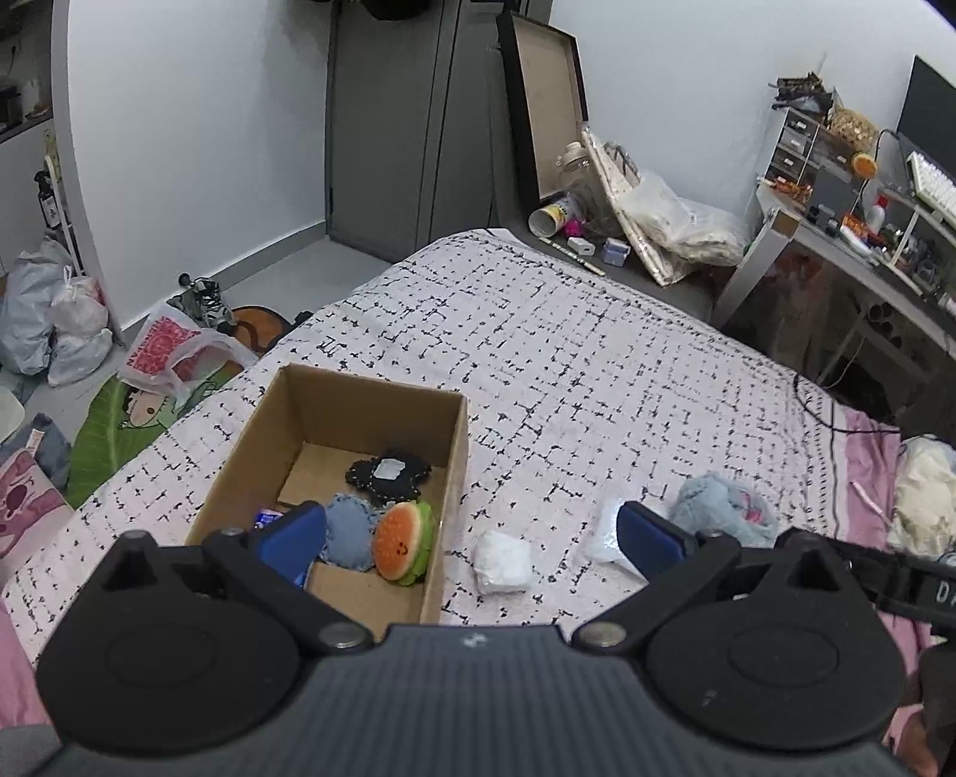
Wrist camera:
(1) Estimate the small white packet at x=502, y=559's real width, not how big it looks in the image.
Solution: I'd say 44 millimetres.
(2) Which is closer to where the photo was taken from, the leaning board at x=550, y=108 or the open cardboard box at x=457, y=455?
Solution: Looks like the open cardboard box.
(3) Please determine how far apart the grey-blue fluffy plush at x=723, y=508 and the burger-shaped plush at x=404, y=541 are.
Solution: Straight line: 244 millimetres.
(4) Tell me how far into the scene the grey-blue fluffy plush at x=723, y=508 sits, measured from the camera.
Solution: It's roughly 302 millimetres from the lens.
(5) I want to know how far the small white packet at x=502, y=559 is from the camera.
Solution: Estimated at 306 millimetres.
